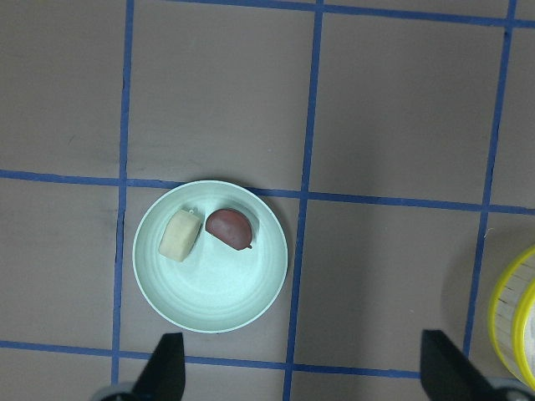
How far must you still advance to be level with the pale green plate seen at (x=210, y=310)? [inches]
13.9 in
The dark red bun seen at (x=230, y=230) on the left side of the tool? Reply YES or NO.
YES
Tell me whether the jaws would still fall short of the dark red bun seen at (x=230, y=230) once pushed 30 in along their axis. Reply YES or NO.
NO
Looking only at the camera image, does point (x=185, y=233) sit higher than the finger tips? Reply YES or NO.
YES
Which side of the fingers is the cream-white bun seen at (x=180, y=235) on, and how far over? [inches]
left: 4.9 in
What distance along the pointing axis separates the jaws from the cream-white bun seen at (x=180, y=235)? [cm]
32.0 cm
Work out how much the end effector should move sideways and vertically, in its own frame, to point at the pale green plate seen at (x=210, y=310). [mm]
left: 94 mm / down: 128 mm
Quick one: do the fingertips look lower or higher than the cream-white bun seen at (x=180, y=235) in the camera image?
lower
